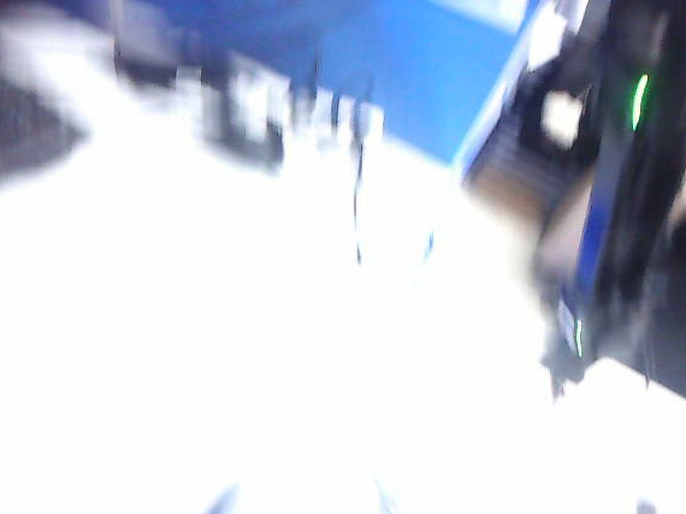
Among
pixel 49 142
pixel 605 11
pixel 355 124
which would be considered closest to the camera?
pixel 605 11

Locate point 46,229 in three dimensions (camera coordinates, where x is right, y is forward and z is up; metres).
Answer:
(-0.262, 0.495, 0.025)

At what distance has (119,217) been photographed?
529 millimetres

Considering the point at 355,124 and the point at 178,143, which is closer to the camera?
the point at 178,143

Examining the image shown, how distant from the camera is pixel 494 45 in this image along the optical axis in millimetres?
669

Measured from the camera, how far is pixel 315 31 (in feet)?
2.485

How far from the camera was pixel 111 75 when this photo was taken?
68.4 centimetres

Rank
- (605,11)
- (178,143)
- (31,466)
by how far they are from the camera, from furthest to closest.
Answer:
(178,143), (31,466), (605,11)

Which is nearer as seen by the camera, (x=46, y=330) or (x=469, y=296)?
(x=46, y=330)

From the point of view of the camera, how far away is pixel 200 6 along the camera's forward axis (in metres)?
0.810

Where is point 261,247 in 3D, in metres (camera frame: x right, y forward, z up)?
(-0.082, 0.557, 0.010)

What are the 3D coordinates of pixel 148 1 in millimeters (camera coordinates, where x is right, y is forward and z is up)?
(-295, 843, 388)

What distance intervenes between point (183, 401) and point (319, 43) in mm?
526

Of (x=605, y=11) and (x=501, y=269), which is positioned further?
(x=501, y=269)

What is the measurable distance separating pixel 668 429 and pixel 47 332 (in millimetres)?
602

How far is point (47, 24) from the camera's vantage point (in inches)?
28.66

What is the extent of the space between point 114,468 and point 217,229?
0.236m

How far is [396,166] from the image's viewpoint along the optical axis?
2.566 feet

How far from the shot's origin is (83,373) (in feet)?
1.367

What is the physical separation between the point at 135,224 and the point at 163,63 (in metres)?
0.311

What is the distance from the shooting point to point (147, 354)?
0.448m

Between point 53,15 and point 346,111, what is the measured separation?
41.8 cm

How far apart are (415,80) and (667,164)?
46.9 centimetres
